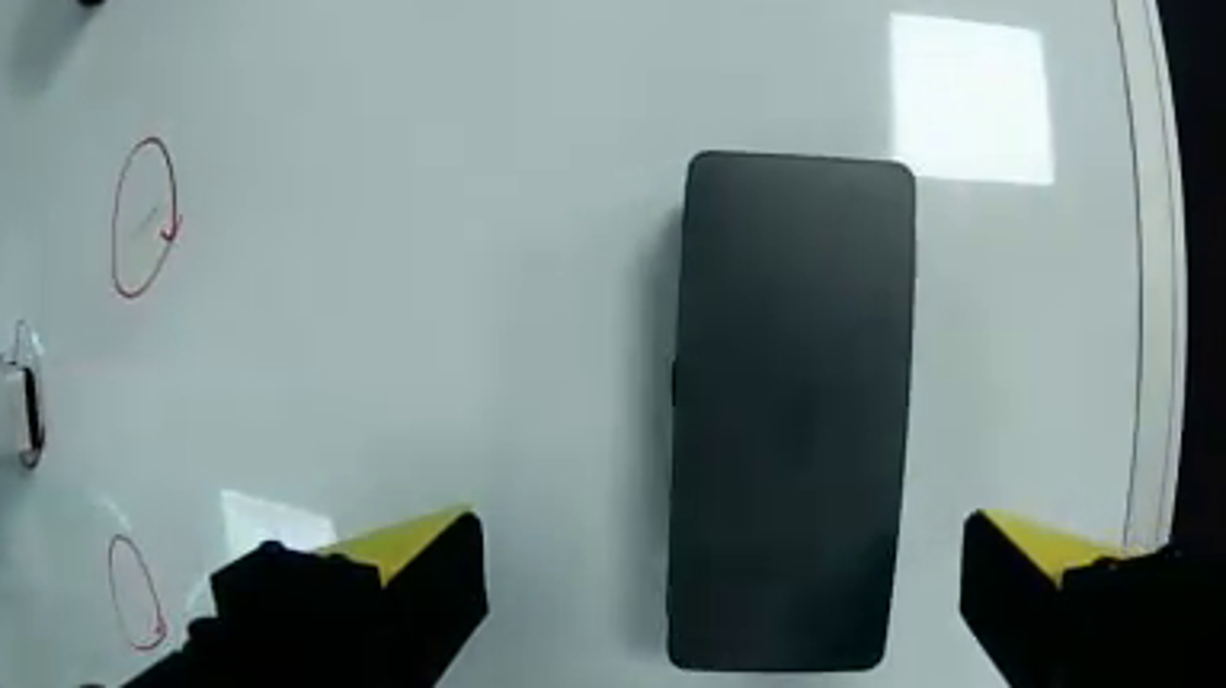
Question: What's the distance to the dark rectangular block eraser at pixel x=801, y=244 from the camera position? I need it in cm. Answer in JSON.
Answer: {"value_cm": 13.8}

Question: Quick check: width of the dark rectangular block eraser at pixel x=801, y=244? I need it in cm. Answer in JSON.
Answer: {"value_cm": 4.8}

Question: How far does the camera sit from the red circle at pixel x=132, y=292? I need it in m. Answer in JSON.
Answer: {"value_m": 0.182}

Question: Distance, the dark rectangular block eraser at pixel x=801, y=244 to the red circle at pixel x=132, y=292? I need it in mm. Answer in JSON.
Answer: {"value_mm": 238}

